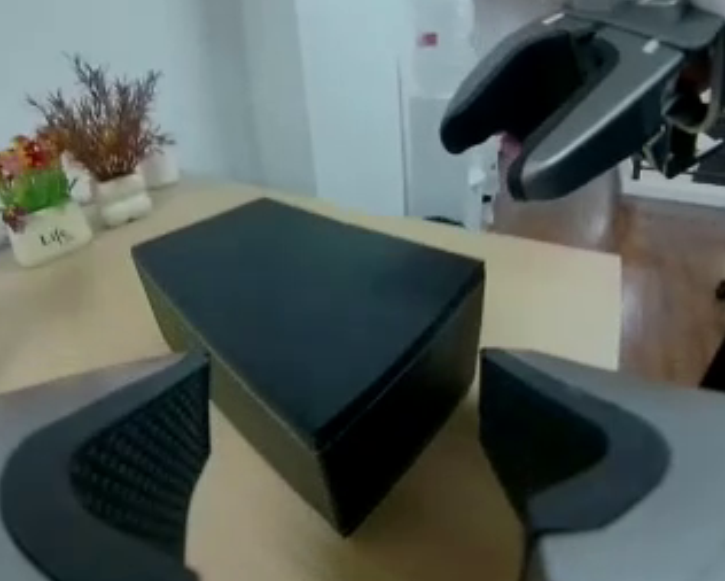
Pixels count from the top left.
Straight-line distance, the box located at 303,320 to the spot at 554,136: 5.1 in.
From the camera's viewpoint, the farther of the box located at 303,320 and the spot at 554,136 is the box located at 303,320.
The spot at 538,40 lies at a distance from the spot at 106,361 of about 14.9 in.
Measured from the camera, the spot at 616,10 is 4.4 in away.
